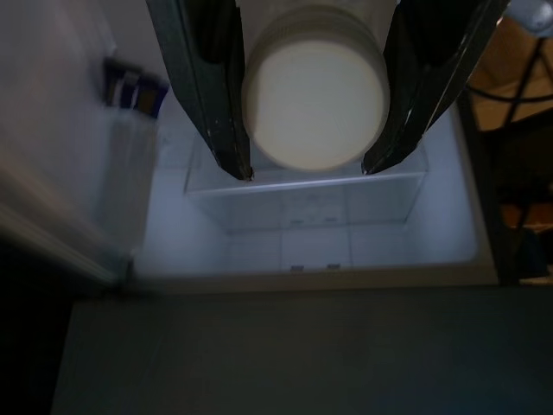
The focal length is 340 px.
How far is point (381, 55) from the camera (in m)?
0.08
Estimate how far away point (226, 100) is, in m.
0.07
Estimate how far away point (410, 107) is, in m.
0.08
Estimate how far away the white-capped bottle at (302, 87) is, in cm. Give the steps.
Real size: about 3.3 cm
Endpoints: (242, 87), (388, 87)
Size in the image = 388 - 242 = 146 px
Distance = focal length * real size / size in the image = 340 * 3.3 / 146 = 7.7 cm
